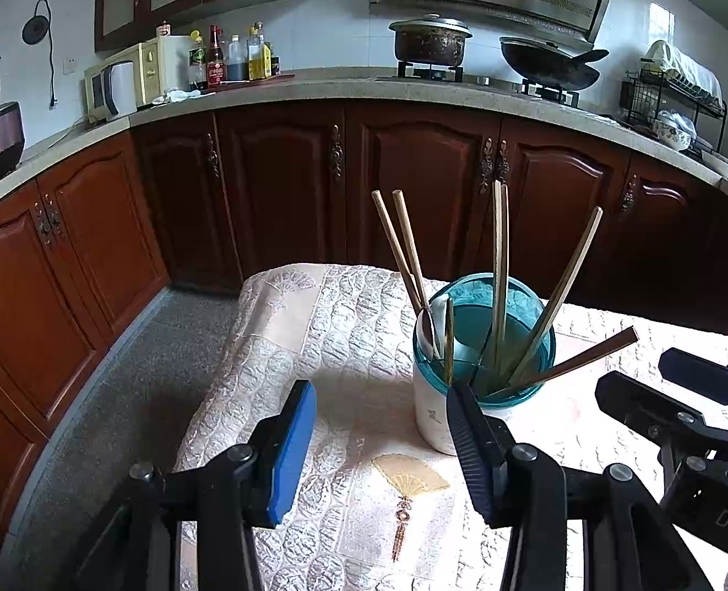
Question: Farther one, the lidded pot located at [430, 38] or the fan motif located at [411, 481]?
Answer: The lidded pot, by depth.

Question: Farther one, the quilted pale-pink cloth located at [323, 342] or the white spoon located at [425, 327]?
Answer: The quilted pale-pink cloth, by depth.

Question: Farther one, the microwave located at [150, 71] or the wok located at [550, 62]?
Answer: The microwave, by depth.

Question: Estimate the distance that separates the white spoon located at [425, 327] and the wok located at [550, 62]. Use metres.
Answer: About 0.957 m.

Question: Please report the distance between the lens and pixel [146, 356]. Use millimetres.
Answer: Roughly 1048 mm.

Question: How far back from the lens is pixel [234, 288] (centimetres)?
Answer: About 124.2 cm from the camera.

